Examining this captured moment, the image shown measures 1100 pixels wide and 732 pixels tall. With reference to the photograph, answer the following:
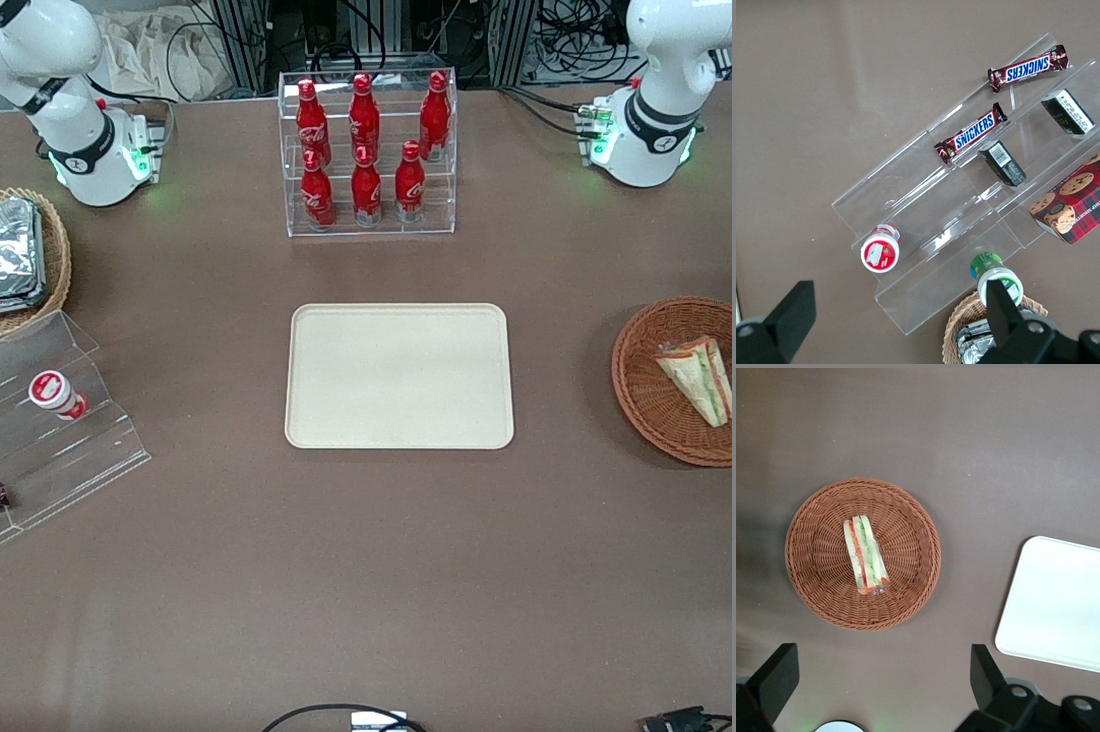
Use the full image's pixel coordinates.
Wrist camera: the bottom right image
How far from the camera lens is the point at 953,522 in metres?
0.594

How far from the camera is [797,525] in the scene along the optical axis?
0.543 meters

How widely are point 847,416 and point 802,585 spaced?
336mm

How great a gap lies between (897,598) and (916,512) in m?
0.186

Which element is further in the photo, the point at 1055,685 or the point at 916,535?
the point at 1055,685

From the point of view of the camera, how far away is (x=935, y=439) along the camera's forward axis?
1.844ft

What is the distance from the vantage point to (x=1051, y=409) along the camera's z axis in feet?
1.824

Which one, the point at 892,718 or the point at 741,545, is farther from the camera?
the point at 892,718

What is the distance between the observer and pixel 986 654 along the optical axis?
134 mm

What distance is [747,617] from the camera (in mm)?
627

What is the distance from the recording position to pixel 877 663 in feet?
2.141

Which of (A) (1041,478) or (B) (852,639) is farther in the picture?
(B) (852,639)

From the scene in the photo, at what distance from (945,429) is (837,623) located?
0.431 metres

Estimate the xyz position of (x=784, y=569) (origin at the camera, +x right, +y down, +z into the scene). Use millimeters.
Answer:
(-281, 41, 607)

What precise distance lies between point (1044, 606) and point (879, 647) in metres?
0.367

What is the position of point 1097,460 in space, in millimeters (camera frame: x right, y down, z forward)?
(344, -171, 575)

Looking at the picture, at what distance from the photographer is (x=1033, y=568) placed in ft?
2.012

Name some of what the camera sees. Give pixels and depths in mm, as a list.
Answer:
- sandwich (865,555): 508 mm
- tray (1080,607): 632 mm
- basket (815,558): 594 mm
